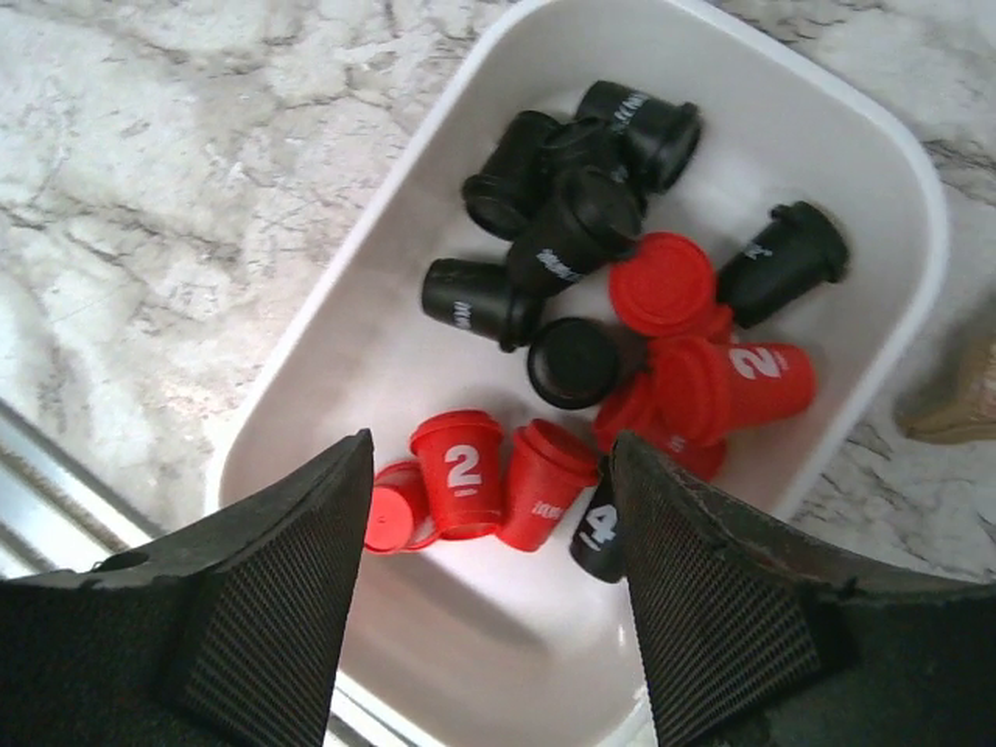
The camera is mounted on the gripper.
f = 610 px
How far the fingers are from the white storage basket located at (911, 178)? Tell me briefly.
=> Looks like 15.6 cm.
